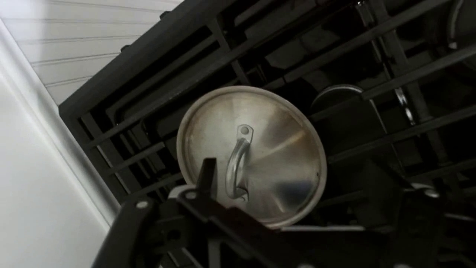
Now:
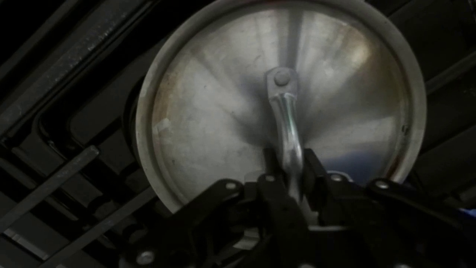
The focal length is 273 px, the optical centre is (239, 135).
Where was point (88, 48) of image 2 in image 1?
[169, 97]
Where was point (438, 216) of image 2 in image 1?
on the gripper
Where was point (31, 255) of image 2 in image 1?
[124, 189]
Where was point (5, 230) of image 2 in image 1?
[115, 173]
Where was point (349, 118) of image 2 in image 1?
[286, 161]
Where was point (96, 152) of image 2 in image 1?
[163, 146]
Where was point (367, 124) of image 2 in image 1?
[296, 168]
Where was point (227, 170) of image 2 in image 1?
[220, 172]
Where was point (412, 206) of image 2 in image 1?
on the gripper
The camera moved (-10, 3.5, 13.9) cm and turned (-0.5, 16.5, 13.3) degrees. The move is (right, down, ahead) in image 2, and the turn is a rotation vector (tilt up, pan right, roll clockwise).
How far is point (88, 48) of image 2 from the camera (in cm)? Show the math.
In image 1: (169, 97)
Lens distortion: small
Corrected for the turn = (169, 97) rotated by (0.5, -16.5, -13.3) degrees = (68, 119)
Parallax in y = 119 − 48 = 71 px
Pixels from centre = 119 − 135 = -16 px
Depth = (focal length × move down − pixels from centre × move ahead) / parallax = (273 × 3.5 − (-16) × 13.9) / 71 = (955.5 − (-222.4)) / 71 = 1177.9 / 71 = 16.6 cm
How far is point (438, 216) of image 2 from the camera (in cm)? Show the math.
In image 1: it moves with the camera, so can't triangulate
Depth by eye ≈ 9.9 cm
